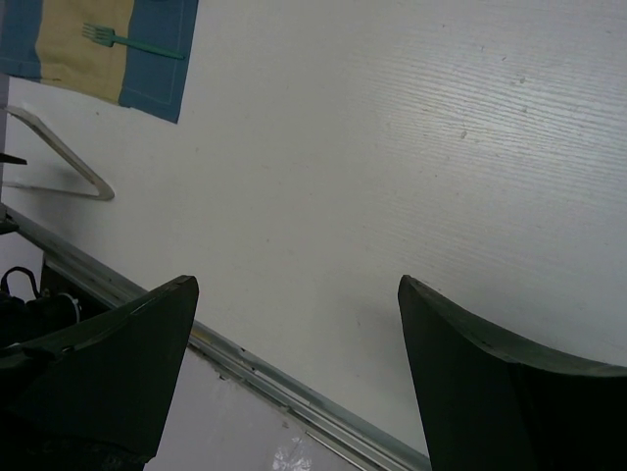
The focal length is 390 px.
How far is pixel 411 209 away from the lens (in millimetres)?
342

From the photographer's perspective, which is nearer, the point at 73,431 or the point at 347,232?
the point at 73,431

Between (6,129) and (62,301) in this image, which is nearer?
(62,301)

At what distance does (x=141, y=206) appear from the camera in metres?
0.514

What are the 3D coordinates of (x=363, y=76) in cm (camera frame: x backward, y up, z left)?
(-35.2, 15.2, -4.6)

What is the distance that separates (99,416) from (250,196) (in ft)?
1.166

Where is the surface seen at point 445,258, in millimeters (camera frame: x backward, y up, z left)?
(-332, -15, -114)

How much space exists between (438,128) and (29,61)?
2.114 feet

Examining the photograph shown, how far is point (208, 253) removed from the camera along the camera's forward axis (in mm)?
464

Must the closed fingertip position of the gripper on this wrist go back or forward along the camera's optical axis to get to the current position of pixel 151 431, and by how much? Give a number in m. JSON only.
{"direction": "back", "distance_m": 0.040}

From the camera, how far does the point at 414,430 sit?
0.359 metres

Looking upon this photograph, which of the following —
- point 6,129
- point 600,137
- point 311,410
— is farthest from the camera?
point 6,129

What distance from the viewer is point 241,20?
1.348 ft

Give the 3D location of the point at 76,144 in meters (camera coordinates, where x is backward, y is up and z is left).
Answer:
(-0.572, 0.145, 0.357)

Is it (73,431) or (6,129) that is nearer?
(73,431)

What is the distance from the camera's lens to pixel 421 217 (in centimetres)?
33.8

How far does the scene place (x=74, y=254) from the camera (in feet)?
1.982

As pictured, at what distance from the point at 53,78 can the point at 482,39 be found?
606 mm

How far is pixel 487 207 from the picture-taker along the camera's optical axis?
1.025 ft

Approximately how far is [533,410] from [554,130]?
11.38 inches

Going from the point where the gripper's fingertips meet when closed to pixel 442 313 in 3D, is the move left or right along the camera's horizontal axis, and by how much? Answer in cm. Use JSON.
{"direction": "right", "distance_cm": 4.2}

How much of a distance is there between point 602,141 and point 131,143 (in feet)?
1.690

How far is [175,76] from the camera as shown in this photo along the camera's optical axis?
462 millimetres

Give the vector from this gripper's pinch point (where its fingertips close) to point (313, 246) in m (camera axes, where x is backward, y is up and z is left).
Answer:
(-0.244, 0.011, -0.005)

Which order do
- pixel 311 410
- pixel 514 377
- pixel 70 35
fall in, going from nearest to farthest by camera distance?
pixel 514 377
pixel 311 410
pixel 70 35

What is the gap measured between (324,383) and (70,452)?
35.0 cm

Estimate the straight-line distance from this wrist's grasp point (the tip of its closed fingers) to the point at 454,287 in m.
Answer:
0.222
